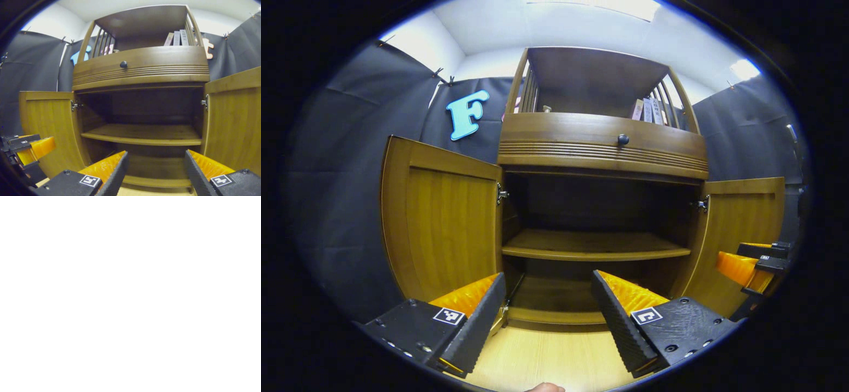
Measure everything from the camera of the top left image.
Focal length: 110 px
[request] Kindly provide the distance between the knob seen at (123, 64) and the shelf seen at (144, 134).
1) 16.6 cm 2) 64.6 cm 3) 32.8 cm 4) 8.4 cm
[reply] 3) 32.8 cm
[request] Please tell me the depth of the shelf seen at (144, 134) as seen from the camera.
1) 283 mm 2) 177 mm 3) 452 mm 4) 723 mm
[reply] 3) 452 mm
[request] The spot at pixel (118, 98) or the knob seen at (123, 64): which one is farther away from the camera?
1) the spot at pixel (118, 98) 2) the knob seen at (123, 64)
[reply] 1) the spot at pixel (118, 98)
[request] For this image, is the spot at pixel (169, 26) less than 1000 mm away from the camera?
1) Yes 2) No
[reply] 1) Yes
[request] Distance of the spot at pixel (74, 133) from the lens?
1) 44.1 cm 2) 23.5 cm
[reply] 1) 44.1 cm
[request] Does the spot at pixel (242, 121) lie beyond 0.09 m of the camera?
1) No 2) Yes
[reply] 2) Yes
